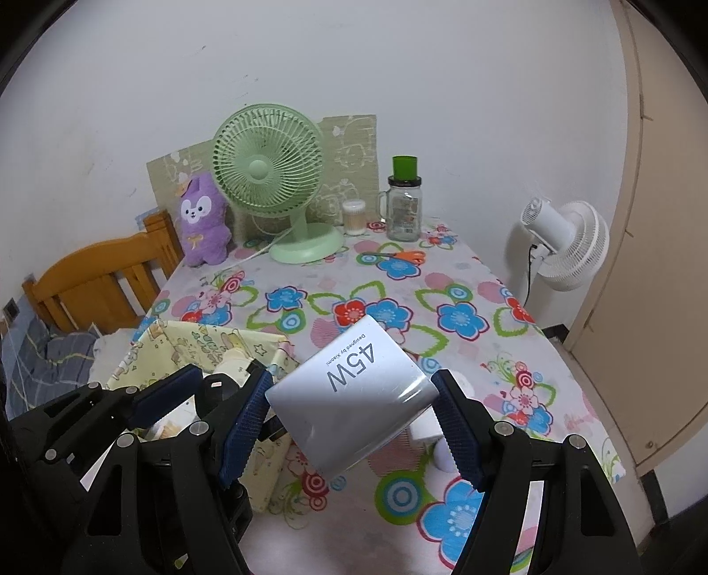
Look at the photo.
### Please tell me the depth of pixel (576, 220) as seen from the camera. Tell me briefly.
From the lens, pixel (576, 220) is about 22.6in away.

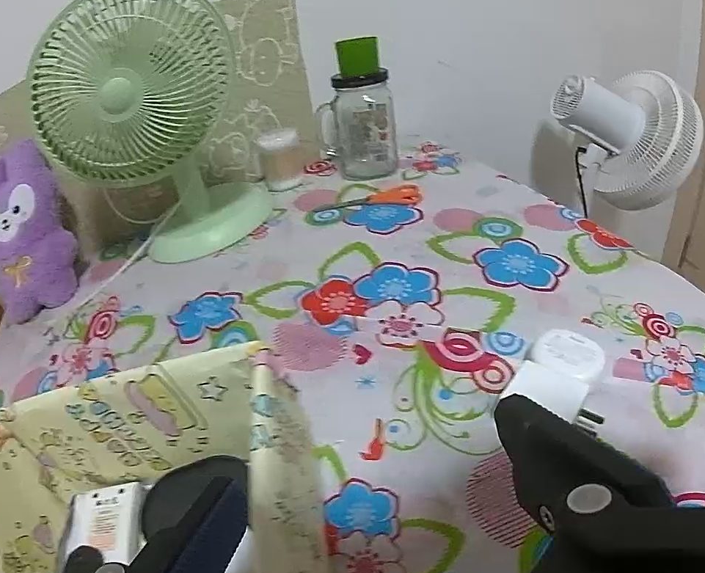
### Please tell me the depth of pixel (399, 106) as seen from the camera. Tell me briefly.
From the lens, pixel (399, 106) is about 27.6in away.

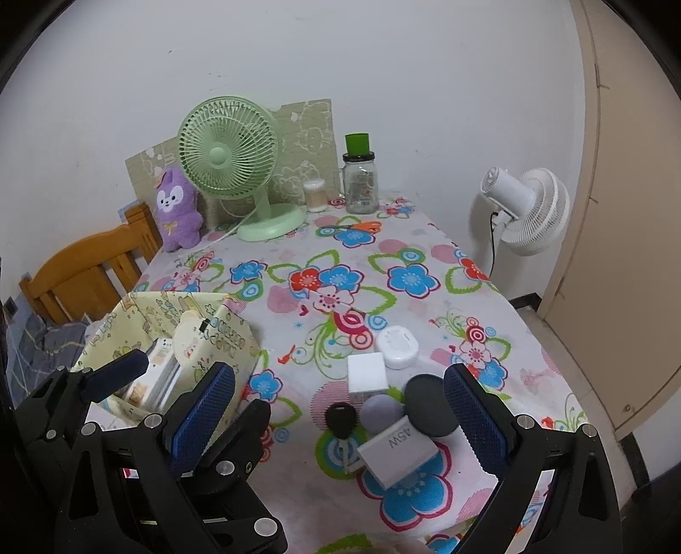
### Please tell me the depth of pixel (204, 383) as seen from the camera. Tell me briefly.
From the lens, pixel (204, 383) is about 3.5in away.

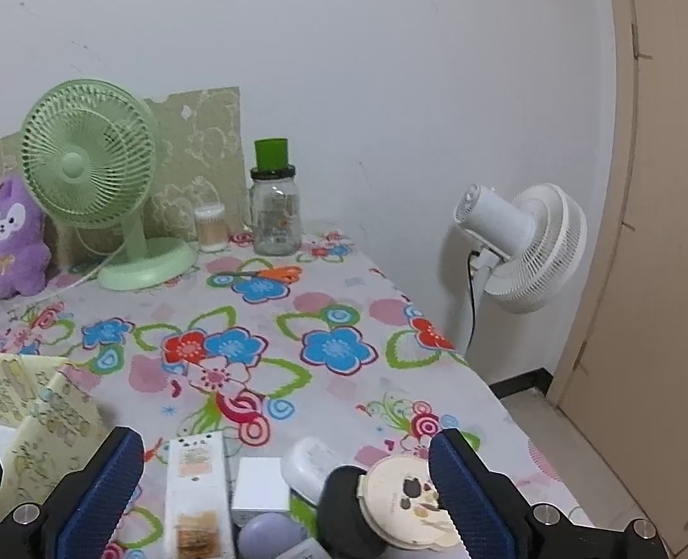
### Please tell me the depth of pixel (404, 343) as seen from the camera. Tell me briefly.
From the lens, pixel (404, 343) is about 16.7in away.

